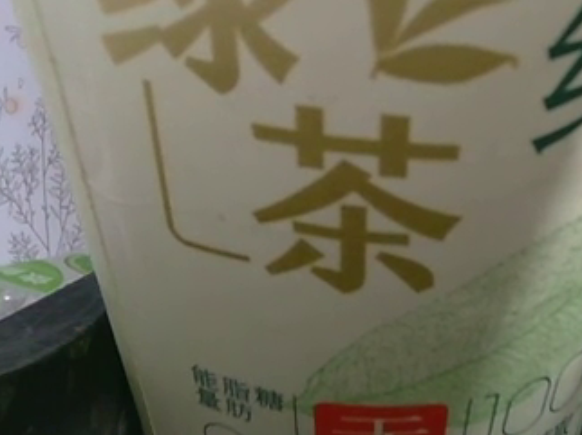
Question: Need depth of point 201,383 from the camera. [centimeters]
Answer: It's roughly 7.2 cm from the lens.

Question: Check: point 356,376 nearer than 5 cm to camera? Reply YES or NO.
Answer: NO

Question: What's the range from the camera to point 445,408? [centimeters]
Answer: Roughly 6.8 cm.

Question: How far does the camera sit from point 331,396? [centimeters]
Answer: That's 6.7 cm.

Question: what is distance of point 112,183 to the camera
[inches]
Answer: Looks like 2.4 in.

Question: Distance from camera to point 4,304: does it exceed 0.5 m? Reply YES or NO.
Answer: NO

